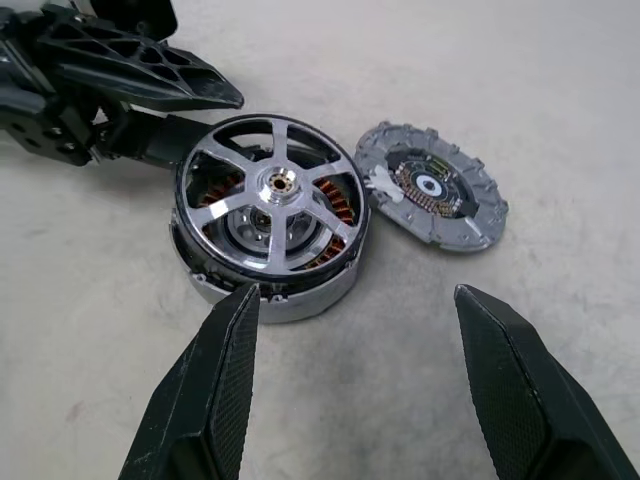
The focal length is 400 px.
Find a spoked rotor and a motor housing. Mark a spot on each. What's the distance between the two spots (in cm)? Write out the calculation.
Spoked rotor: at (272, 206), depth ≈ 16.1 cm
Motor housing: at (301, 292), depth ≈ 15.7 cm
Offset in the image plane ≈ 3.7 cm
Depth offset = 16.1 - 15.7 = 0.4 cm
Distance = √(offset in the image plane² + depth offset²) = √(3.7² + 0.4²) = 3.7 cm
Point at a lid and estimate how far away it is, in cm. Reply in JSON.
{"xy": [436, 195], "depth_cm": 20.8}
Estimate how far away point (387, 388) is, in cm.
16.4
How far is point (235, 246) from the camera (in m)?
0.158
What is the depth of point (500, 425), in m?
0.077
